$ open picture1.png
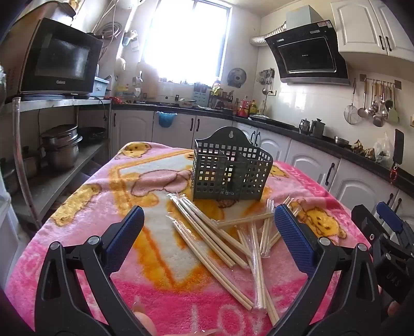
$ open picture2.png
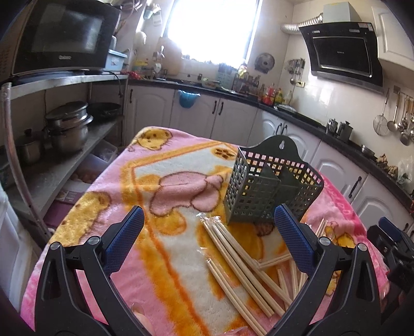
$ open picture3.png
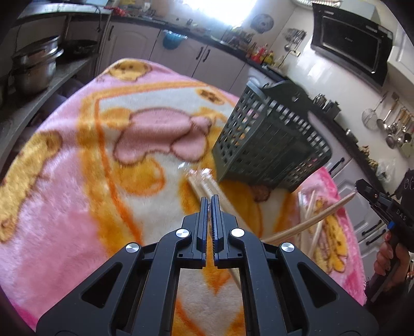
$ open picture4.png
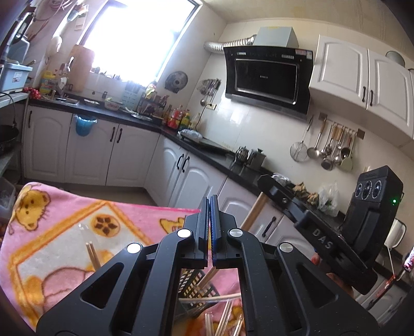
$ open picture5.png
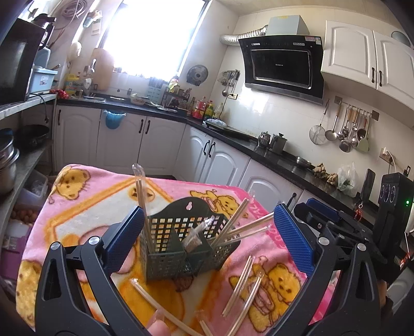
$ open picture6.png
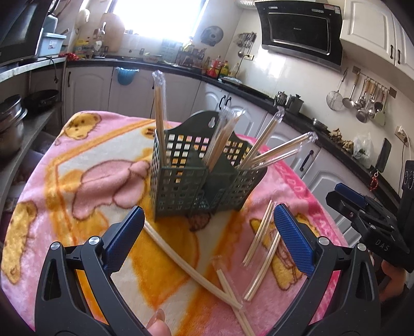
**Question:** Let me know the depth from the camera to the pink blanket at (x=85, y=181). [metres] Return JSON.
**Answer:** {"answer_m": 0.23}

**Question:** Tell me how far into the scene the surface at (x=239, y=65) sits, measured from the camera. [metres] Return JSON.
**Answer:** {"answer_m": 1.57}

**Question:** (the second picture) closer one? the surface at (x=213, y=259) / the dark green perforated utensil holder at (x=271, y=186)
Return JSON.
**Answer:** {"answer": "surface at (x=213, y=259)"}

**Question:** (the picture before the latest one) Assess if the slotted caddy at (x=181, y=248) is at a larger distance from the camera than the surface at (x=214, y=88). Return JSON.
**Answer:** {"answer": false}

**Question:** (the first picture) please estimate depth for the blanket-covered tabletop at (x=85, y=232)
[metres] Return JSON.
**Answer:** {"answer_m": 0.19}

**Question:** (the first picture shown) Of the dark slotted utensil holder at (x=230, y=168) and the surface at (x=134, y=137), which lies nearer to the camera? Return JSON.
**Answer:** {"answer": "dark slotted utensil holder at (x=230, y=168)"}

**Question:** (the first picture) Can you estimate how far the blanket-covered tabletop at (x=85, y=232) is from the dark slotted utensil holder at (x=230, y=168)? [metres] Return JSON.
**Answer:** {"answer_m": 0.31}

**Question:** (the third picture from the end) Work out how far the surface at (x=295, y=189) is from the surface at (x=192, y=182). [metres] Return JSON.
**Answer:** {"answer_m": 0.73}

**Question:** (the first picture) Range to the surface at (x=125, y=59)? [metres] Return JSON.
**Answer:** {"answer_m": 1.46}

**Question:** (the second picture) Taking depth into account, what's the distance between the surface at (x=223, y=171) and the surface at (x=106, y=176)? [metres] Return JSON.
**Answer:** {"answer_m": 0.29}

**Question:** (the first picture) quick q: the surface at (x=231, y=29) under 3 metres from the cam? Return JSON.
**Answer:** {"answer": true}

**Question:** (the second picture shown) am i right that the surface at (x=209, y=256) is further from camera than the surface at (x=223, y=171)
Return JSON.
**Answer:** {"answer": false}

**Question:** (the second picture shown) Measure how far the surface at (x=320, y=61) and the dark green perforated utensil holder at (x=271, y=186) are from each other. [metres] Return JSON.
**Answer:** {"answer_m": 1.71}

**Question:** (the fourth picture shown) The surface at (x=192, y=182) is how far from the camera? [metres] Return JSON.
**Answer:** {"answer_m": 1.10}

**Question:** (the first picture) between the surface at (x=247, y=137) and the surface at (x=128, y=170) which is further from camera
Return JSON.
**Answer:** {"answer": "surface at (x=247, y=137)"}

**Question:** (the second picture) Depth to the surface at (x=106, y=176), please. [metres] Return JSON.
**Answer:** {"answer_m": 0.30}

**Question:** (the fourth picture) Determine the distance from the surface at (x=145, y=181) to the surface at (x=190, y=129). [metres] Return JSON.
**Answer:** {"answer_m": 0.77}

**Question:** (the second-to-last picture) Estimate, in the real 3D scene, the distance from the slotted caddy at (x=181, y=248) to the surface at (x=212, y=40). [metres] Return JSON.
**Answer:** {"answer_m": 2.44}

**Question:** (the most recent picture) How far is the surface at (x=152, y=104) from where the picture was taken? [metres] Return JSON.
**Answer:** {"answer_m": 1.31}

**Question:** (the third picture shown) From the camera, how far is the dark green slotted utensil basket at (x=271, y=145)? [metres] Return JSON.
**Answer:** {"answer_m": 0.18}

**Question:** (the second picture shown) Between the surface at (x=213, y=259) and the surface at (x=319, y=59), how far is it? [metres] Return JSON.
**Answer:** {"answer_m": 1.86}

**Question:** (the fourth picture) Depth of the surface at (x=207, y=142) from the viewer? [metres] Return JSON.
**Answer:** {"answer_m": 1.38}

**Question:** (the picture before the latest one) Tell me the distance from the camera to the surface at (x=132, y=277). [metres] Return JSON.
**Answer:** {"answer_m": 0.22}

